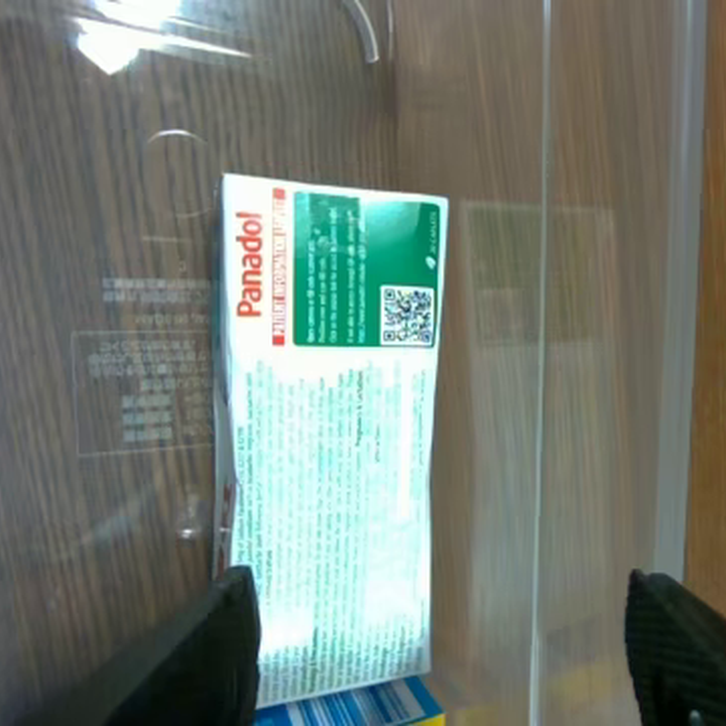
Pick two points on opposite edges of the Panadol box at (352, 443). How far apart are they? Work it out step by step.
True size ~ 4.9 cm
Opposite edges: (215, 438), (431, 446)
Apparent size = sqrt((431 - 215)**2 + (446 - 438)**2) = 216 px
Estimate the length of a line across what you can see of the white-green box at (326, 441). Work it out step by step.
True size ~ 4.8 cm
Opposite edges: (219, 438), (430, 444)
Apparent size = sqrt((430 - 219)**2 + (444 - 438)**2) = 211 px
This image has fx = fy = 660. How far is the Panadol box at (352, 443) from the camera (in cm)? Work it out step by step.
Depth = focal length * true size / apparent size = 660 * 4.9 / 216 = 15.0 cm
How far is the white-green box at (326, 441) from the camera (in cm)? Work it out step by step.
Depth = focal length * true size / apparent size = 660 * 4.8 / 211 = 15.0 cm
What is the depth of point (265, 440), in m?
0.140
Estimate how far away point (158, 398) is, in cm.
15.8
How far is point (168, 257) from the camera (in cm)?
15.6
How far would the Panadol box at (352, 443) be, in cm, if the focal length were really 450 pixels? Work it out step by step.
Depth = focal length * true size / apparent size = 450 * 4.9 / 216 = 10.2 cm
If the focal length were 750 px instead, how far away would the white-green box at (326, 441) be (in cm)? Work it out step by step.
Depth = focal length * true size / apparent size = 750 * 4.8 / 211 = 17.1 cm
